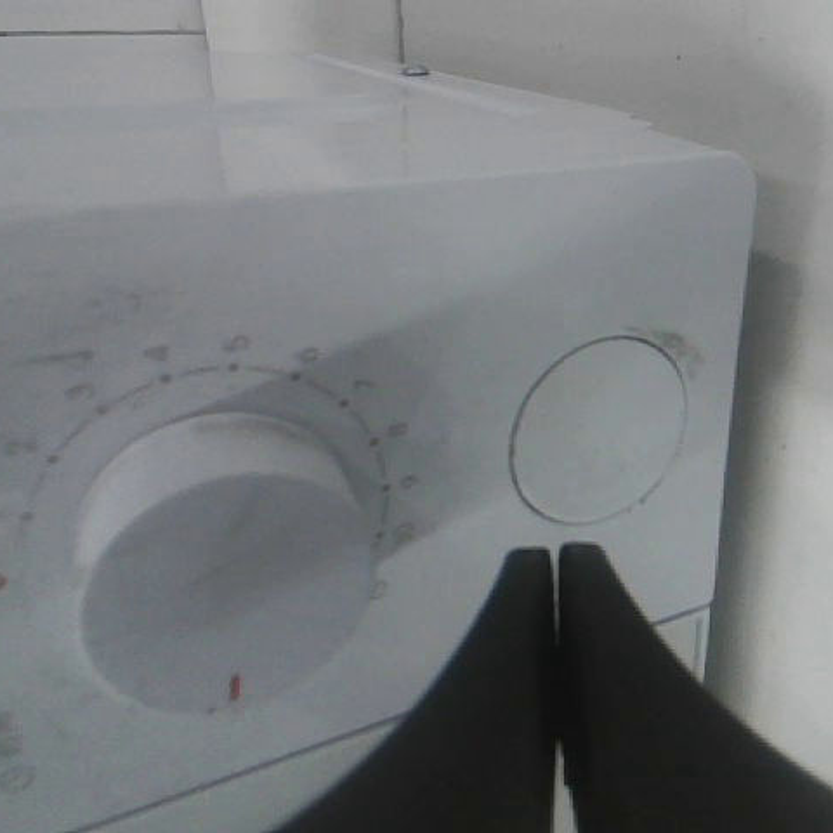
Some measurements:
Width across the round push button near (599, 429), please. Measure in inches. Just about 1.4 inches.
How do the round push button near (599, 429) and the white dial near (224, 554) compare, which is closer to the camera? The white dial sits closer.
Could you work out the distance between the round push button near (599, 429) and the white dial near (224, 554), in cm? Around 6.5 centimetres.
